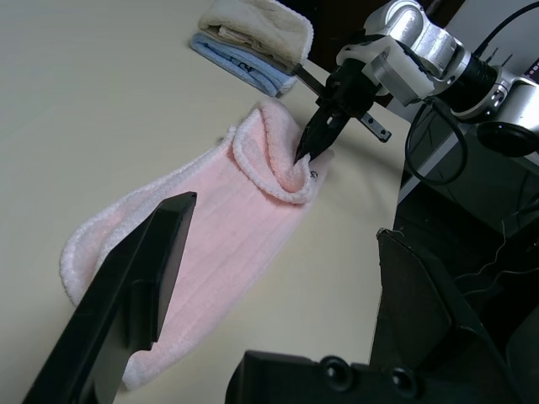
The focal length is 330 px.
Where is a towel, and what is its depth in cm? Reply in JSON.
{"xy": [238, 62], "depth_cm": 49.1}
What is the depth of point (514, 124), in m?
0.348
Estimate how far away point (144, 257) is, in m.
0.081
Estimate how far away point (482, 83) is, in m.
0.355
